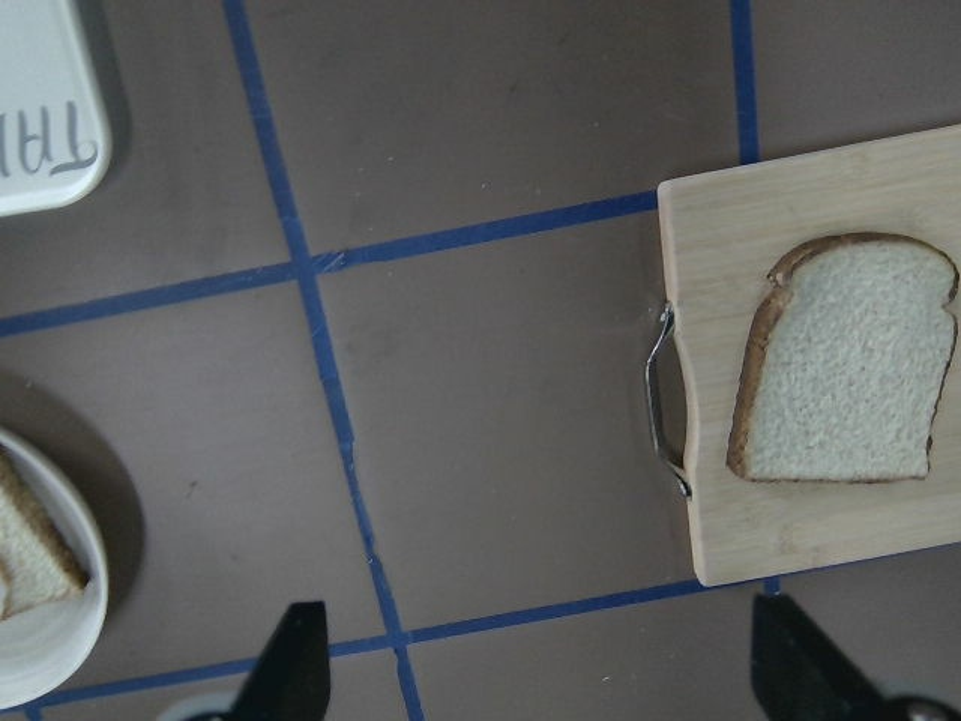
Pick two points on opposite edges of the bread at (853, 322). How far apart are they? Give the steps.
True span ≈ 13.3 cm
Edge pixels: (825, 479), (870, 233)
Span in pixels = sqrt((870 - 825)^2 + (479 - 233)^2) = 250 px
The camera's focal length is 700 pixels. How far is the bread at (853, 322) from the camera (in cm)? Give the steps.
Depth = focal length * true span / span in pixels = 700 * 13.3 / 250 = 37.2 cm
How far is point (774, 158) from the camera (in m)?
0.357
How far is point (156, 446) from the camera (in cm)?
39.5
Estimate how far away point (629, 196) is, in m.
0.360
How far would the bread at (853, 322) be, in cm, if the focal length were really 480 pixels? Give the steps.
Depth = focal length * true span / span in pixels = 480 * 13.3 / 250 = 25.5 cm
